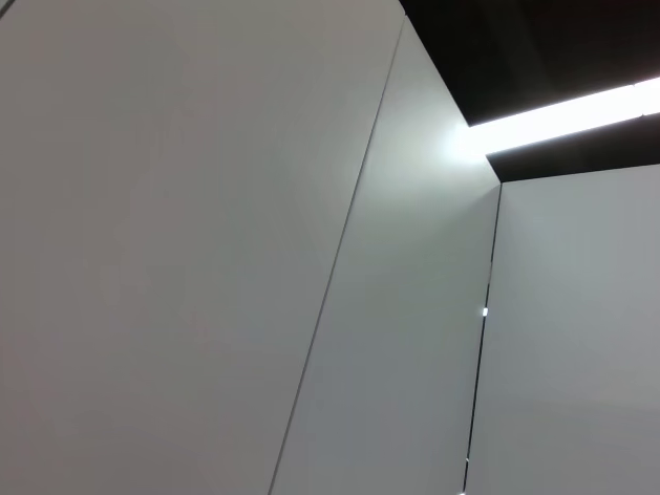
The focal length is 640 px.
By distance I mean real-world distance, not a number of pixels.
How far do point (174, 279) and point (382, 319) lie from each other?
0.34m

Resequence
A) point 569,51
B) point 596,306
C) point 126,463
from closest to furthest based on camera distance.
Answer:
point 126,463 < point 596,306 < point 569,51

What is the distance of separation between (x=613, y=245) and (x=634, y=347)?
0.19 metres

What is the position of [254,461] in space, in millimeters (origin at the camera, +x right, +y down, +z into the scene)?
(-69, 197, 588)

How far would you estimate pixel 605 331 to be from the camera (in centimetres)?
99.4

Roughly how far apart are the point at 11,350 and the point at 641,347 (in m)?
0.86

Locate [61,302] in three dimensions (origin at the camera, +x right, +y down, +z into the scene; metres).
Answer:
(-0.187, 0.039, 0.448)

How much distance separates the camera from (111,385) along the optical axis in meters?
0.47

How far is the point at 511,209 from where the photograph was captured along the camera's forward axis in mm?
1220

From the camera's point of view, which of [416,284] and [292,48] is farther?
[416,284]

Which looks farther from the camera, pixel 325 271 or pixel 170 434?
pixel 325 271

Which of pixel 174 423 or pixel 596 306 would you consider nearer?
pixel 174 423

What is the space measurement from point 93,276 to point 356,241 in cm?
36.2

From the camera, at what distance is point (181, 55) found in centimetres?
56.0

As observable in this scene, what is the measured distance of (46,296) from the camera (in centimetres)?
44.0

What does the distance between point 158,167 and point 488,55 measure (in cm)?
269.1

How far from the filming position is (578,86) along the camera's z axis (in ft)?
9.50

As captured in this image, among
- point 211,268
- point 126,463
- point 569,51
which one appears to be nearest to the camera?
point 126,463

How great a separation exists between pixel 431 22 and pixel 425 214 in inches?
87.45

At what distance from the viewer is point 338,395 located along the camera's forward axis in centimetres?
70.8

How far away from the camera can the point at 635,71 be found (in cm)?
269.9

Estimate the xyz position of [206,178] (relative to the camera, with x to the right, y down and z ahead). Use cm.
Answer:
(-11.0, -6.1, 57.0)

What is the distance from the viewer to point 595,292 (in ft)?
3.41
